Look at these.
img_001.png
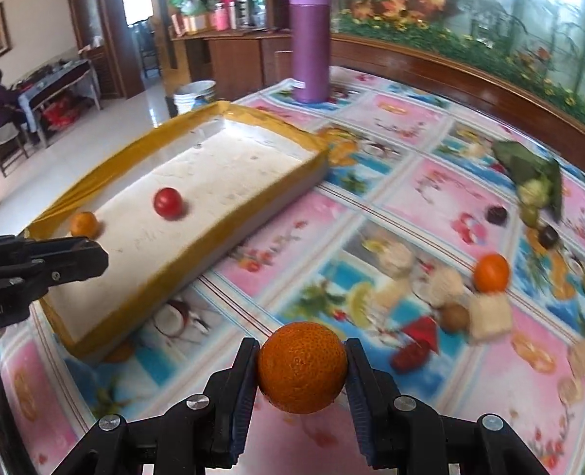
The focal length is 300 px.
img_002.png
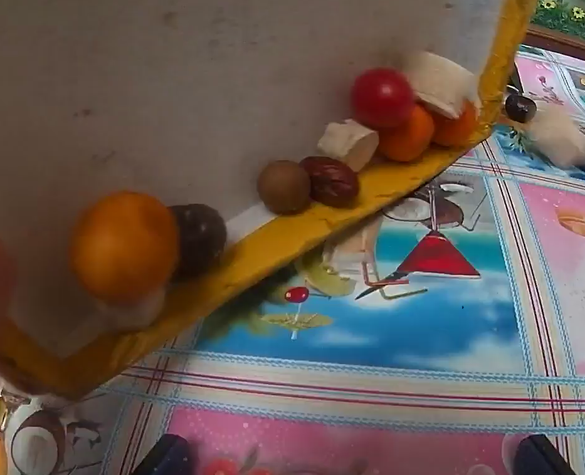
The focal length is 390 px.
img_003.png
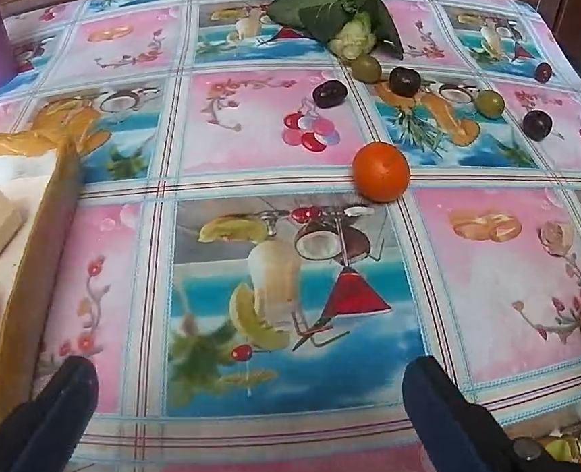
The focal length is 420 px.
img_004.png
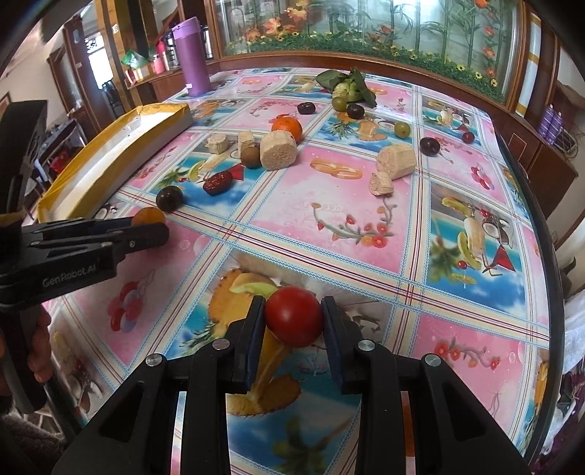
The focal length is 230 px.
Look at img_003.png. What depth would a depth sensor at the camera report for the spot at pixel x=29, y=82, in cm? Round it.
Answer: The depth is 34cm.
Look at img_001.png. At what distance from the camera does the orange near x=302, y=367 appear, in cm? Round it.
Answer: Close to 10cm.
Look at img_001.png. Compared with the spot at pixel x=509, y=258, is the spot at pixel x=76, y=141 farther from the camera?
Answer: Yes
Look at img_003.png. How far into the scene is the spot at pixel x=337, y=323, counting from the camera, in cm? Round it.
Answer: Somewhere near 20cm.
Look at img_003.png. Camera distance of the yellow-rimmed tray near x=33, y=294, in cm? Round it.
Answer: Depth: 17cm.
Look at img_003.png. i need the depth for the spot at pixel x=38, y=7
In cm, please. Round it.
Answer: I'd estimate 96cm.
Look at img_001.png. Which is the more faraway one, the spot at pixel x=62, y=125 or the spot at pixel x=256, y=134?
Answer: I think the spot at pixel x=62, y=125.
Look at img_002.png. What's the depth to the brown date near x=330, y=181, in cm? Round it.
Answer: About 16cm.
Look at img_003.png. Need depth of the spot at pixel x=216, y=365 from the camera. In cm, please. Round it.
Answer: 18cm or so.
